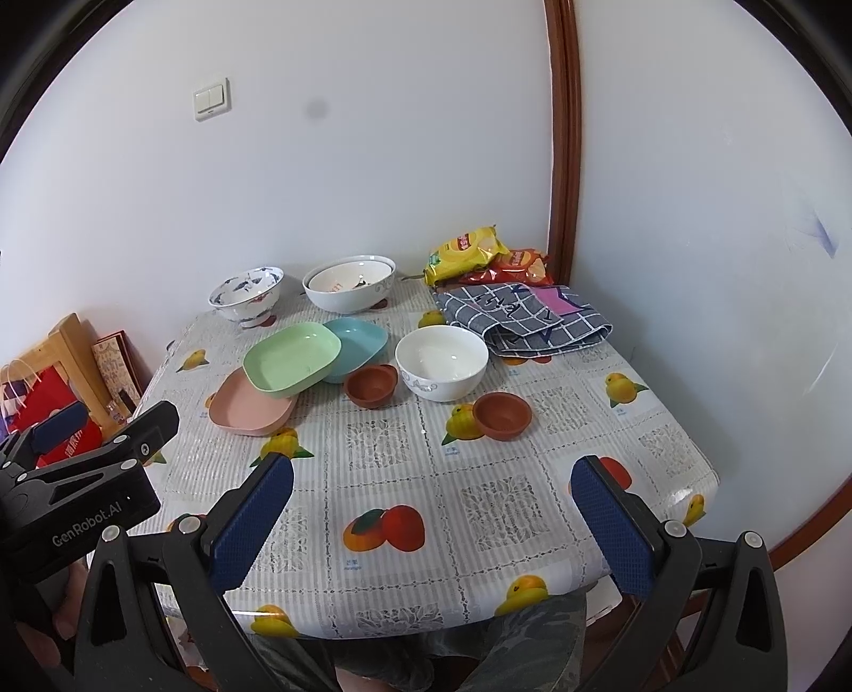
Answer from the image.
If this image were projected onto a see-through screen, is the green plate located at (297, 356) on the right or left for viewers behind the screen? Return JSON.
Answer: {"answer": "right"}
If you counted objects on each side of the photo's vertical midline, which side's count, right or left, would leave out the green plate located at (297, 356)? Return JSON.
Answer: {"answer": "right"}
